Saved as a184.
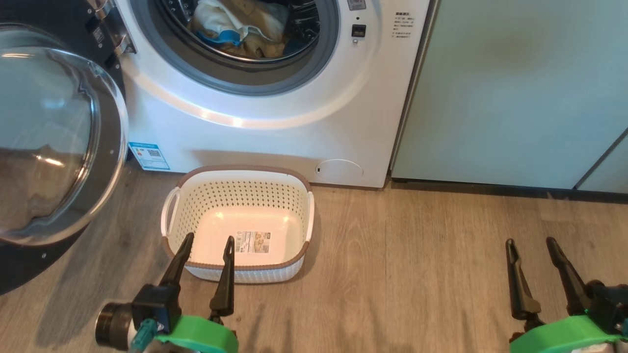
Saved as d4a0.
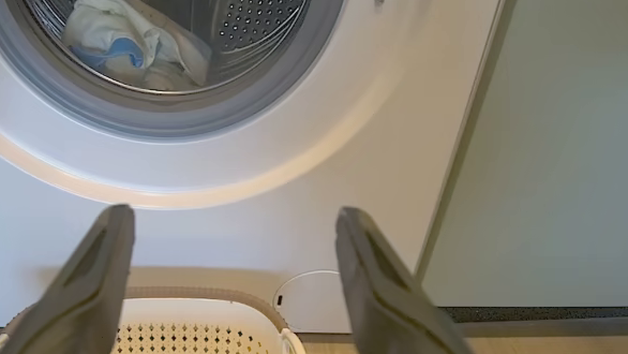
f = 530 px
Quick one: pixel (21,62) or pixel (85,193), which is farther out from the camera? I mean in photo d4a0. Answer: The farther one is pixel (85,193).
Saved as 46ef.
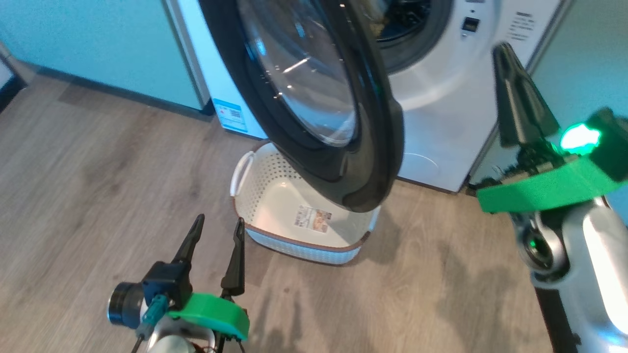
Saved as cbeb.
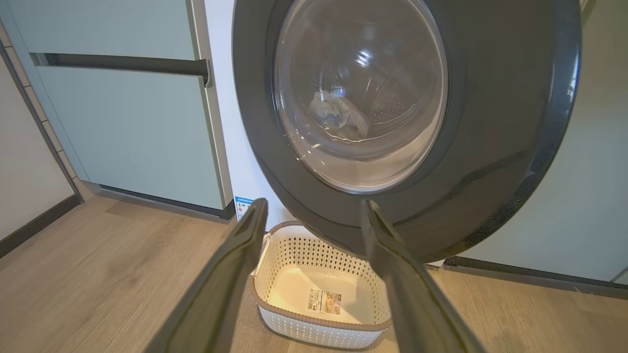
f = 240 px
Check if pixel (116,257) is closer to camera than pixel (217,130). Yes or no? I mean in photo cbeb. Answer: no
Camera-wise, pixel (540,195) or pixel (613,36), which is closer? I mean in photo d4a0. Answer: Pixel (613,36) is closer to the camera.
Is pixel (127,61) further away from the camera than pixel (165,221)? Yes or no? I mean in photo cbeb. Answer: no
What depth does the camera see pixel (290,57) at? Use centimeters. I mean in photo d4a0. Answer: Depth: 48.9 centimetres.
